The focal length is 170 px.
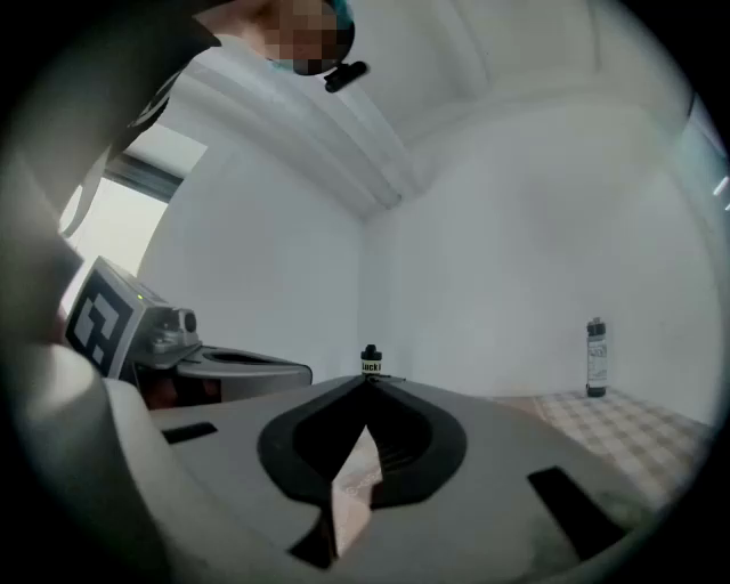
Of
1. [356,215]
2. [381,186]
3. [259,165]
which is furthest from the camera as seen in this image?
[356,215]

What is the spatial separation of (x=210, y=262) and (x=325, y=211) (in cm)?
72.1

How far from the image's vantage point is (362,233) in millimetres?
1265

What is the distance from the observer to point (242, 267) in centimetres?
61.2

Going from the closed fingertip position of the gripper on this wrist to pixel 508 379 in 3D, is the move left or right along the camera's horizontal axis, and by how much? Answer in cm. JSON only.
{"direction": "right", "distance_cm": 56.6}

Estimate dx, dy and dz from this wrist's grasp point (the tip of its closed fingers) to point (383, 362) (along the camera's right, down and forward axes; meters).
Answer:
(0.102, 0.342, 0.772)

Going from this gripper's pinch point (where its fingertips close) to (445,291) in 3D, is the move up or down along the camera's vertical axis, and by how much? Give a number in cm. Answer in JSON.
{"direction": "up", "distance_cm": 4.1}

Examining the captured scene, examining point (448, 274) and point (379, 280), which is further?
point (379, 280)

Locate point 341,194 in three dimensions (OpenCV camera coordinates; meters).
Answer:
(-0.169, -0.649, 1.084)

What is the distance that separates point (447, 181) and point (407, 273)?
0.648 m

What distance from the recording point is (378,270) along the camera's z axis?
3.519 ft

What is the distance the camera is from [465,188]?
2.718 feet

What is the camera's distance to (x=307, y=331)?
80.0cm

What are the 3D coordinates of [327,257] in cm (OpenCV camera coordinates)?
(-22.5, -18.6, 98.1)

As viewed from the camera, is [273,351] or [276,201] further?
[276,201]

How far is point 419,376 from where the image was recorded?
743mm

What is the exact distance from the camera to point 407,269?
0.941 metres

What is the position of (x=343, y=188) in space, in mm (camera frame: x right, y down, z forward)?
(-149, -669, 1044)

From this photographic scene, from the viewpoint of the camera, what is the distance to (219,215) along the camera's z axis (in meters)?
0.549

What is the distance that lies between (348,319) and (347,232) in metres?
0.596

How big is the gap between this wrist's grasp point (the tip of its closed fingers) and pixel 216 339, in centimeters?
67.6

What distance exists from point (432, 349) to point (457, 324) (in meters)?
0.164

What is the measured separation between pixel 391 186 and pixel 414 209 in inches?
8.51

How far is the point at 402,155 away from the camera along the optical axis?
769mm

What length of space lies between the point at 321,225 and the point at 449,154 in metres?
1.027

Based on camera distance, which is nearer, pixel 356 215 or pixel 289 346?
pixel 289 346

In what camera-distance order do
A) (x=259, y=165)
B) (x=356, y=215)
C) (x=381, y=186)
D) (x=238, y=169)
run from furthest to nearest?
(x=356, y=215), (x=381, y=186), (x=259, y=165), (x=238, y=169)
